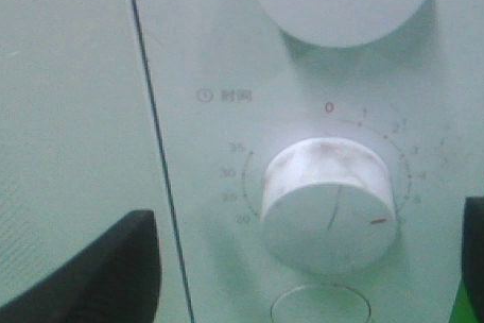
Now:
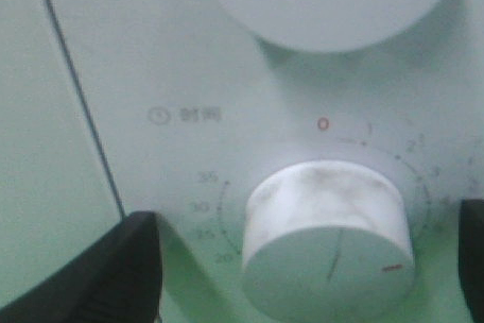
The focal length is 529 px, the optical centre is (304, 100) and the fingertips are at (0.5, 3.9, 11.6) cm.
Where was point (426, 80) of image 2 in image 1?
[407, 76]
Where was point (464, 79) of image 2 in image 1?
[436, 77]
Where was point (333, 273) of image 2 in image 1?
[333, 223]
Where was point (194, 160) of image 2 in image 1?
[228, 133]
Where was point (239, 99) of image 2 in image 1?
[266, 84]
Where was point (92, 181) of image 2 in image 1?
[147, 147]
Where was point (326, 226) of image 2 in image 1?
[329, 183]
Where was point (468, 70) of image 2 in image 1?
[439, 70]
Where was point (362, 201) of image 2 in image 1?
[357, 167]
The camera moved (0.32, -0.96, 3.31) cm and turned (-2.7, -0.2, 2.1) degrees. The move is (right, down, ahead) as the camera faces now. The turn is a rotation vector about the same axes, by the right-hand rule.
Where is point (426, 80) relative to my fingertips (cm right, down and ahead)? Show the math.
In image 1: (407, 76)
Lens distortion: small
Without the rotation = (407, 76) rotated by (2.7, 0.2, -2.1) degrees = (408, 47)
Disparity in y = 47 - 80 = -33 px
Pixels from centre = 47 - 100 = -53 px
Depth = (focal length * move down - pixels from centre * move ahead) / disparity = (529 * (-0.96) - (-53) * 3.31) / (-33) = (-507.84 - (-175.43)) / (-33) = -332.41 / (-33) = 10.1 cm
Right of the camera = (x - centre x) * depth / focal length = (426 - 304) * 10.1 / 529 = 2.3 cm
Down from the camera = (y - centre y) * depth / focal length = (80 - 100) * 10.1 / 529 = -0.4 cm
From the fingertips = (right, down, depth) - fingertips = (2.3, -0.4, 10.1) - (0.5, 3.9, 11.6) = (1.8, -4.3, -1.5) cm
Between the fingers? no
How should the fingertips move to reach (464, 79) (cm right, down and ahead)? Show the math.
In image 1: (436, 77)
Lens distortion: small
Without the rotation = (436, 77) rotated by (2.7, 0.2, -2.1) degrees = (437, 47)
Disparity in y = 47 - 79 = -32 px
Pixels from centre = 47 - 100 = -53 px
Depth = (focal length * move down - pixels from centre * move ahead) / disparity = (529 * (-0.96) - (-53) * 3.31) / (-32) = (-507.84 - (-175.43)) / (-32) = -332.41 / (-32) = 10.4 cm
Right of the camera = (x - centre x) * depth / focal length = (464 - 304) * 10.4 / 529 = 3.1 cm
Down from the camera = (y - centre y) * depth / focal length = (79 - 100) * 10.4 / 529 = -0.4 cm
From the fingertips = (right, down, depth) - fingertips = (3.1, -0.4, 10.4) - (0.5, 3.9, 11.6) = (2.6, -4.3, -1.2) cm
Between the fingers? no
